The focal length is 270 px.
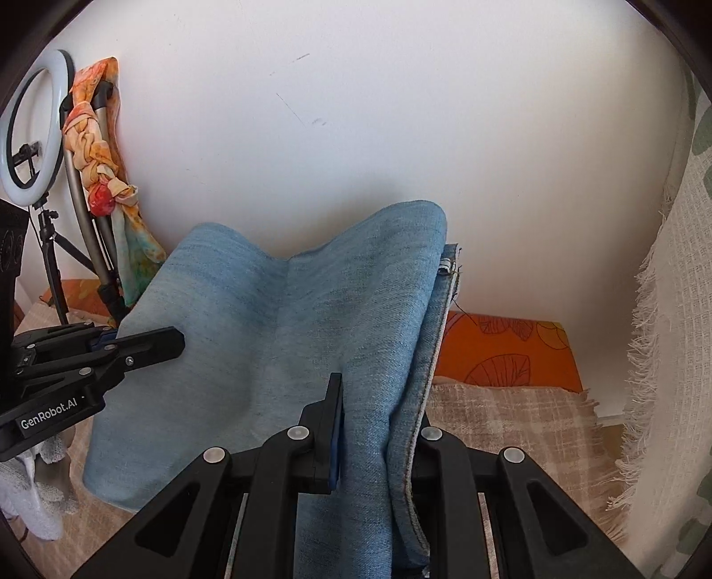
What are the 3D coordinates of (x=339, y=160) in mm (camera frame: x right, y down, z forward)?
(-16, -115, 191)

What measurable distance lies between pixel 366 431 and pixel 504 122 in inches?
8.35

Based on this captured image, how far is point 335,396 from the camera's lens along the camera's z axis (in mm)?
90

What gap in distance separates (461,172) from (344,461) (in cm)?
20.4

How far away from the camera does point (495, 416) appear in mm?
189

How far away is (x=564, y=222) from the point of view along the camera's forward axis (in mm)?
190

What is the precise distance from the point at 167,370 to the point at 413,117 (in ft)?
0.791

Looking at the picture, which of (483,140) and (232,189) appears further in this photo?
(232,189)

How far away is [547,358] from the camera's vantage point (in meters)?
0.243

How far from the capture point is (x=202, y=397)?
147mm

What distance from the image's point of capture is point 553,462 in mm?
162

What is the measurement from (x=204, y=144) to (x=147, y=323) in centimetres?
15.9

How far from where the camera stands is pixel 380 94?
148mm

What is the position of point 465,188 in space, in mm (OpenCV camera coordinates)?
(84, -95, 192)

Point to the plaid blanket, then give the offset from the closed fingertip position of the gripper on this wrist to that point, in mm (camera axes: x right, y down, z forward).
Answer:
(512, 423), offset (124, 58, 57)

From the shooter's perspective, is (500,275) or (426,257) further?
(500,275)

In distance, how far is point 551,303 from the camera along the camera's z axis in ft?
0.852

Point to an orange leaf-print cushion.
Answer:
(503, 352)

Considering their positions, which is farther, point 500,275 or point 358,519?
point 500,275
